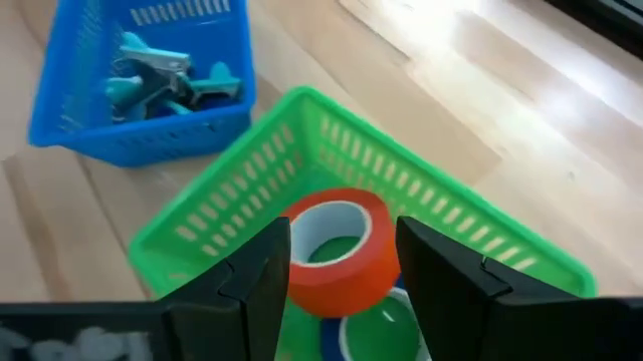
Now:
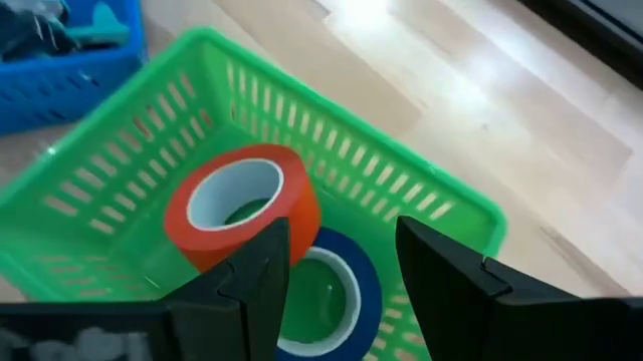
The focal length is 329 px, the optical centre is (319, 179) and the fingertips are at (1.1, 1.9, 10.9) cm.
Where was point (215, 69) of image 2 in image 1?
[310, 119]
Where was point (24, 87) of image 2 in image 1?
[162, 134]
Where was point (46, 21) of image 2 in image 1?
[177, 76]
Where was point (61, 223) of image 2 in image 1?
[184, 246]
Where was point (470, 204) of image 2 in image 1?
[553, 261]
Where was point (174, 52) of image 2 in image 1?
[281, 109]
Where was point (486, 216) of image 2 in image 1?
[572, 275]
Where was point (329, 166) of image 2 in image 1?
[409, 212]
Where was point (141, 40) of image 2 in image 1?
[252, 96]
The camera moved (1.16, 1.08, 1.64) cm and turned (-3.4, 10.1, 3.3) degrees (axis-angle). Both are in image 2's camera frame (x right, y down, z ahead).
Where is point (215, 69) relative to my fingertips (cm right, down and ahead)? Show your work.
Same point in image 1: (310, 119)
Lens distortion: small
With the camera's turn undone = (310, 119) rotated by (3.4, -10.1, -3.3) degrees = (246, 99)
Shift in x = 246 - 215 = 31 px
Pixels from centre = 246 - 319 = -73 px
Depth = (focal length × move right - pixels from centre × move ahead) / shift = (329 × 1.16 - (-73) × 1.64) / 31 = (381.64 - (-119.72)) / 31 = 501.36 / 31 = 16.2 cm
Right of the camera = (x - centre x) × depth / focal length = (215 - 319) × 16.2 / 329 = -5.1 cm
Down from the camera = (y - centre y) × depth / focal length = (69 - 179) × 16.2 / 329 = -5.4 cm
From the fingertips = (right, down, depth) - fingertips = (-5.1, -5.4, 16.2) - (1.1, 1.9, 10.9) = (-6.2, -7.3, 5.3) cm
Is that point where the fingertips would close? no
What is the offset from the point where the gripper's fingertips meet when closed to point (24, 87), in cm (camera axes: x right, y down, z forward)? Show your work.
Same point in image 1: (162, 134)
Lens distortion: small
With the camera's turn undone = (162, 134) rotated by (3.4, -10.1, -3.3) degrees = (78, 120)
Shift in x = 78 - 24 = 54 px
Pixels from centre = 78 - 319 = -241 px
Depth = (focal length × move right - pixels from centre × move ahead) / shift = (329 × 1.16 - (-241) × 1.64) / 54 = (381.64 - (-395.24)) / 54 = 776.88 / 54 = 14.4 cm
Right of the camera ≈ -13.1 cm
Down from the camera ≈ -4.1 cm
From the fingertips = (right, down, depth) - fingertips = (-13.1, -4.1, 14.4) - (1.1, 1.9, 10.9) = (-14.2, -6.0, 3.5) cm
Is that point where the fingertips would close? no
